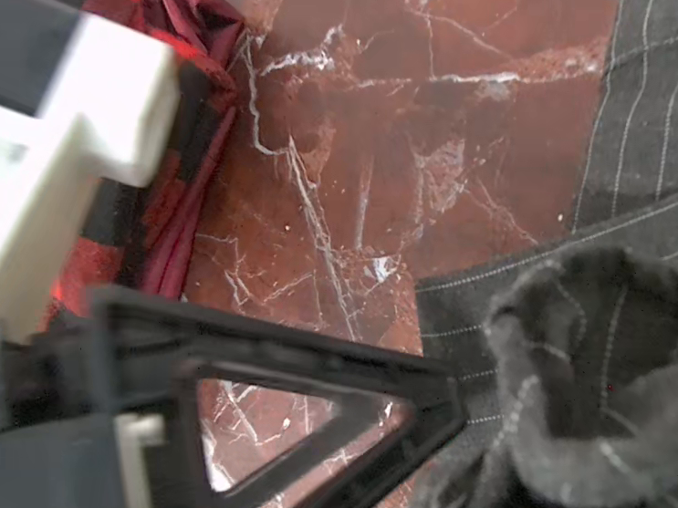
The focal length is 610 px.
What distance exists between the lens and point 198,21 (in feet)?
1.166

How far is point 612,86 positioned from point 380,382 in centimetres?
10.9

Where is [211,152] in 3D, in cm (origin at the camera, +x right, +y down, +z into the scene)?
(-6.4, -4.8, 34.1)

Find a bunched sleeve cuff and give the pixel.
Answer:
(607, 391)

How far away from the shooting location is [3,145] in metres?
0.154

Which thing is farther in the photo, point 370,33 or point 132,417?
point 370,33

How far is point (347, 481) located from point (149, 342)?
0.047m

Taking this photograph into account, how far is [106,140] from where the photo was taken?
0.162 meters

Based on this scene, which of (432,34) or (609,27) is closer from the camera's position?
(609,27)

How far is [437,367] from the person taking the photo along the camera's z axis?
5.48 inches

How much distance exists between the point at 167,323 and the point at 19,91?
0.244 ft

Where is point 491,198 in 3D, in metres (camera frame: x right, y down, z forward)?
(0.055, -0.018, 0.216)

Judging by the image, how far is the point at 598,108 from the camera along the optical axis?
0.177 m

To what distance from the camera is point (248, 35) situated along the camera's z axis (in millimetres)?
354

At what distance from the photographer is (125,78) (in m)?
0.164

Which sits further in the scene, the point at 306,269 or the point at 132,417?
the point at 306,269

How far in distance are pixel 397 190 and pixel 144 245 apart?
0.152 metres

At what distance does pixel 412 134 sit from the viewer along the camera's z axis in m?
0.250
